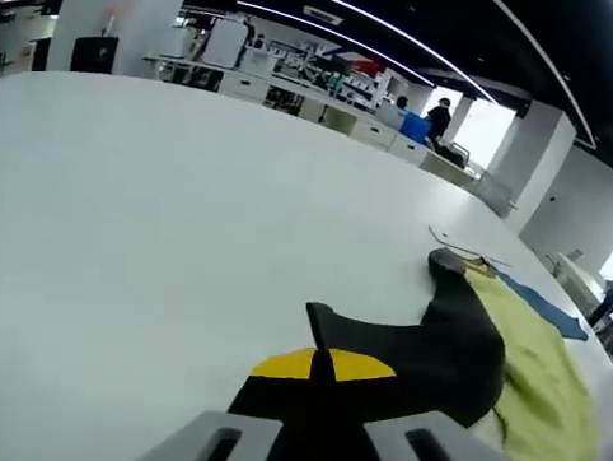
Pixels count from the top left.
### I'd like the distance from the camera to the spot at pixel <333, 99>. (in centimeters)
255.8

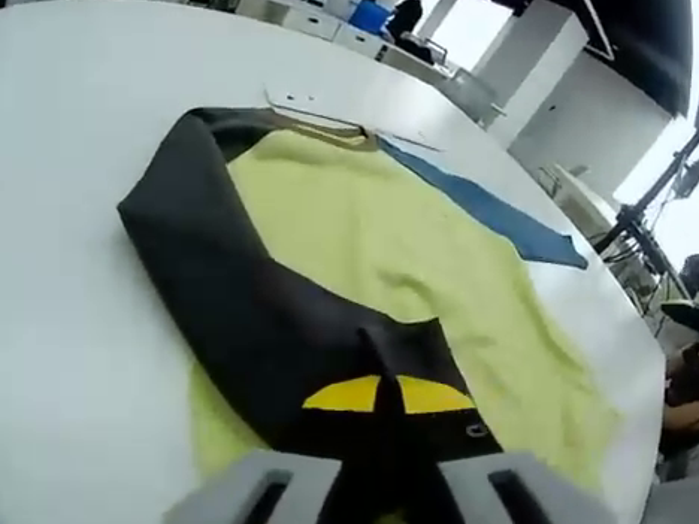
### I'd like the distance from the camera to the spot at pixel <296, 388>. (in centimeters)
11.9

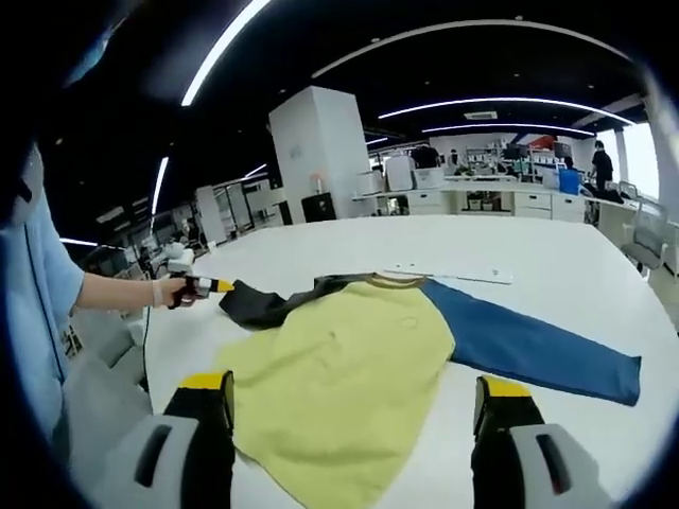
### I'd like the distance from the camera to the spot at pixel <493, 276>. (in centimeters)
39.0

